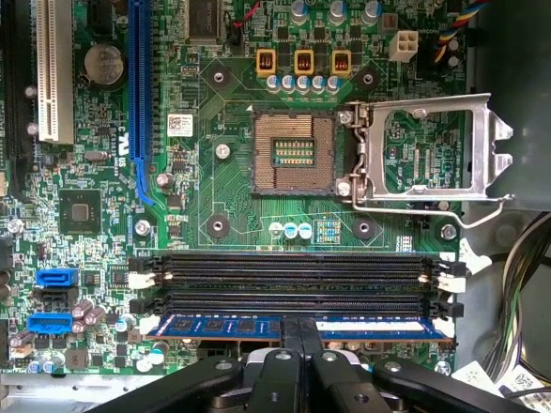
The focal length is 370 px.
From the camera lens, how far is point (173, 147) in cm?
18.9

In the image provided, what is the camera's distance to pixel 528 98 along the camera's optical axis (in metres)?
0.154

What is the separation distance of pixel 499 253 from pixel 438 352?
61 millimetres

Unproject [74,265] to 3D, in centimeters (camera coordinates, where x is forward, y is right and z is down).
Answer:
(19.2, -10.6, 3.1)

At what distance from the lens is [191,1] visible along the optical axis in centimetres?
18.5

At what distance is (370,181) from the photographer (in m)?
0.186

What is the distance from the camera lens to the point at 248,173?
190 mm

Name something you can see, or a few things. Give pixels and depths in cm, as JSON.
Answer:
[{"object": "ram", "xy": [225, 326], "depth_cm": 17.4}]

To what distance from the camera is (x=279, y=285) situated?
0.622 ft

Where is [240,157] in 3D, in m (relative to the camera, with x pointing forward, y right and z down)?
(0.190, -0.018, -0.025)

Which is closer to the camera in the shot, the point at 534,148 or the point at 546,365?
the point at 534,148

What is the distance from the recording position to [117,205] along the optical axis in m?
0.191

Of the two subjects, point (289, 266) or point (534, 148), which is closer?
point (534, 148)

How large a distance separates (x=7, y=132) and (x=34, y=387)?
140mm

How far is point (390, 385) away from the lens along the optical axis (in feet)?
0.339

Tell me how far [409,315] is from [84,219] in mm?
172

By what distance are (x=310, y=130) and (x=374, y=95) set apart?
37 millimetres
